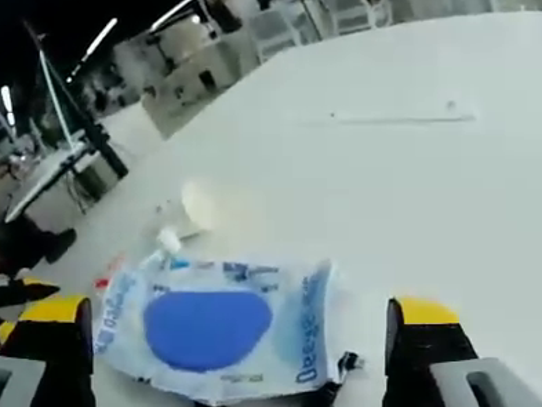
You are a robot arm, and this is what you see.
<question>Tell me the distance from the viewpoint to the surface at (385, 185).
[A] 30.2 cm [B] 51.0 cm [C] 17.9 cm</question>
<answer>A</answer>
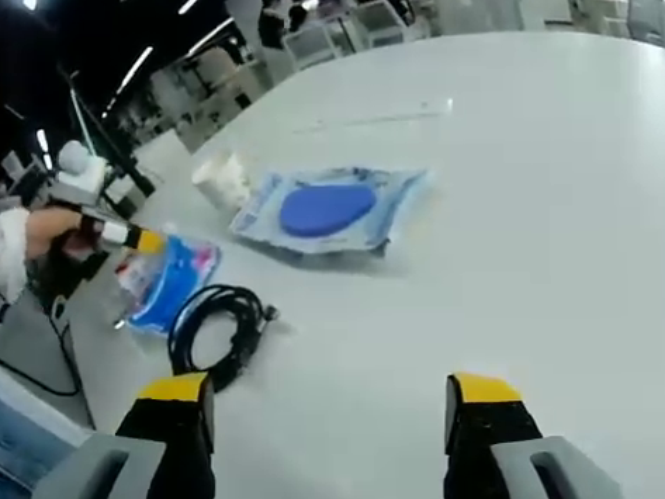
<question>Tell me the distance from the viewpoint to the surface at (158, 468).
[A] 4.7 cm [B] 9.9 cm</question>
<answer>A</answer>
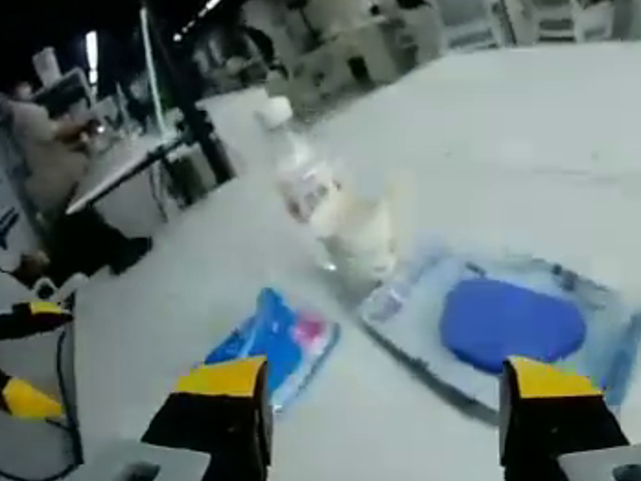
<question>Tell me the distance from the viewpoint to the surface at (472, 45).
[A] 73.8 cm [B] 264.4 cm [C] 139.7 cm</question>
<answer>B</answer>
